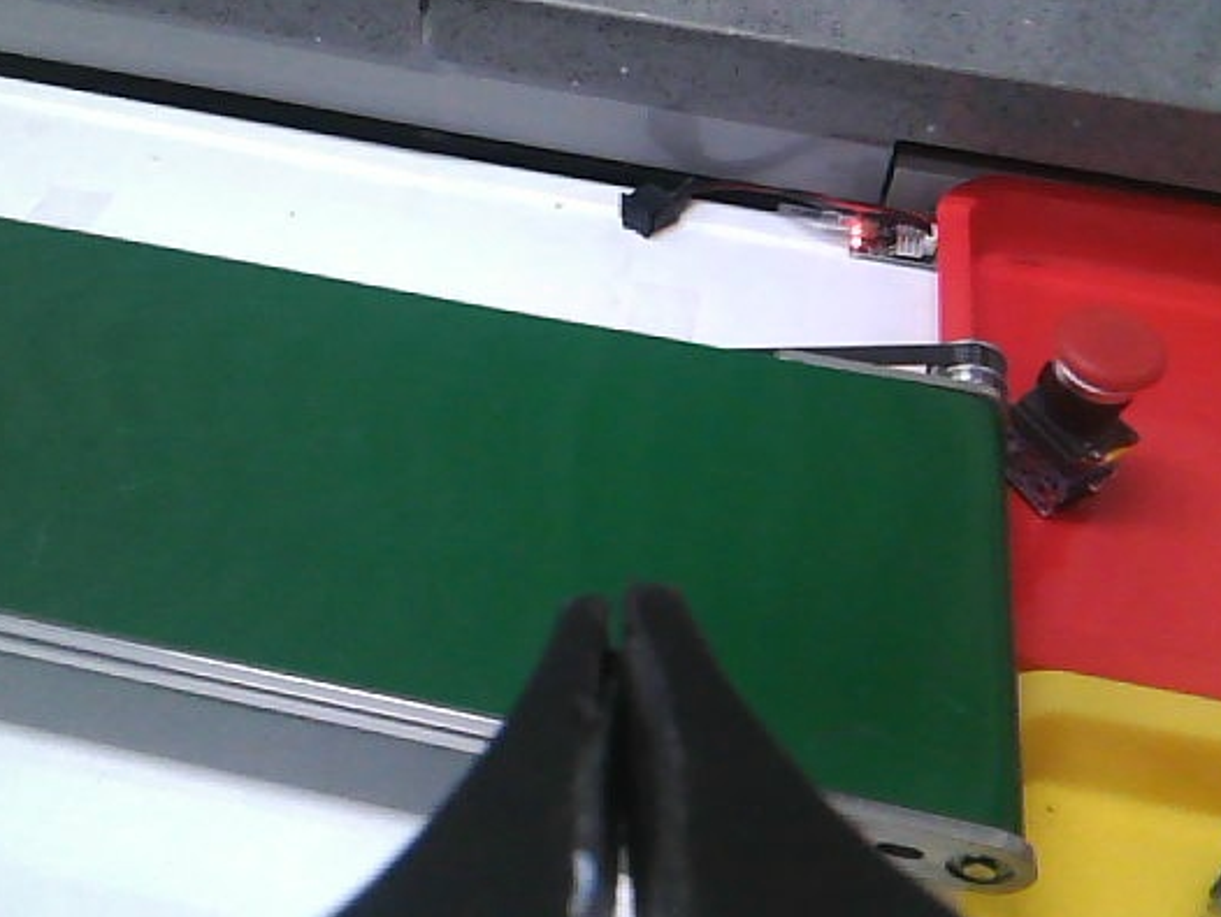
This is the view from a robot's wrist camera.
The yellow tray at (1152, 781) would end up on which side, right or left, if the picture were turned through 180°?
left
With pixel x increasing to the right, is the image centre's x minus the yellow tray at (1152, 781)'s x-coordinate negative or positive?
negative
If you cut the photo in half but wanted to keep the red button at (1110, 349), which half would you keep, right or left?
right
